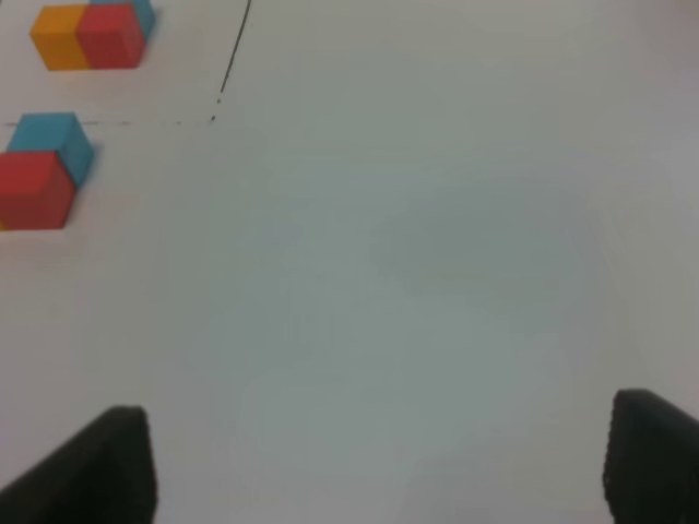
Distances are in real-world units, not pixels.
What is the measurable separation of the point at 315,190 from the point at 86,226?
0.526 ft

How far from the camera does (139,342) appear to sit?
0.399 m

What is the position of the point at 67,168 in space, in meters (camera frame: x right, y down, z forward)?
(-0.198, -0.069, 0.469)

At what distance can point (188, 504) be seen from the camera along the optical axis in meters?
0.336

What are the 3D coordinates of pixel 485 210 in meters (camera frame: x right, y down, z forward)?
(0.093, -0.038, 0.445)

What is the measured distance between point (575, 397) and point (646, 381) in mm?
41

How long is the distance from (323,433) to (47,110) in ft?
1.209

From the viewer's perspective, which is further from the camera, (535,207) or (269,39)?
(269,39)

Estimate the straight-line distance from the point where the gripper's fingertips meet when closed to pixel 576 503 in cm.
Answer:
24.6

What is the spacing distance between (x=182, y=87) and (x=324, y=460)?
34.6 cm

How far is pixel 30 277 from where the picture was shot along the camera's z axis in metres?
0.436

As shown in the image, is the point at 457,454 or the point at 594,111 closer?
the point at 457,454

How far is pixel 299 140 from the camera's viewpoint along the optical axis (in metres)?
0.501

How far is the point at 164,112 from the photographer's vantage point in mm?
531

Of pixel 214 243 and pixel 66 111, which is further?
pixel 66 111

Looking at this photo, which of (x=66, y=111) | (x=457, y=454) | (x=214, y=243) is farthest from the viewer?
(x=66, y=111)

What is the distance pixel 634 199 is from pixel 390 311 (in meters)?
0.184

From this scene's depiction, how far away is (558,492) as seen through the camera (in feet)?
1.076

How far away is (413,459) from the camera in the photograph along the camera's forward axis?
343 mm

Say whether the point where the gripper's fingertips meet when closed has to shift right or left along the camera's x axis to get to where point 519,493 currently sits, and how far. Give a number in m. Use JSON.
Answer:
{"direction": "right", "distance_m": 0.081}

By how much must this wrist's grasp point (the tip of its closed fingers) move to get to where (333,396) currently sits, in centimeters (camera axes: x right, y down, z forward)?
(-1.2, 4.2, 24.7)

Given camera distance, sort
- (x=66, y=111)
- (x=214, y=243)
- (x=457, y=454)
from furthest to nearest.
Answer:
(x=66, y=111) > (x=214, y=243) > (x=457, y=454)

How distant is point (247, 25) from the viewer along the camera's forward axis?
60.0cm

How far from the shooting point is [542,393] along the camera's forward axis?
361 millimetres

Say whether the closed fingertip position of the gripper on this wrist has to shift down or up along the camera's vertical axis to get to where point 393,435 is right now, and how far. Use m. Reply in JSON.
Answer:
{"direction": "down", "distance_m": 0.059}

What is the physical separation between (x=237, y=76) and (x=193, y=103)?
0.149 ft

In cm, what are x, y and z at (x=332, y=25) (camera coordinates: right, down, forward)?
(-1.3, -21.5, 59.1)
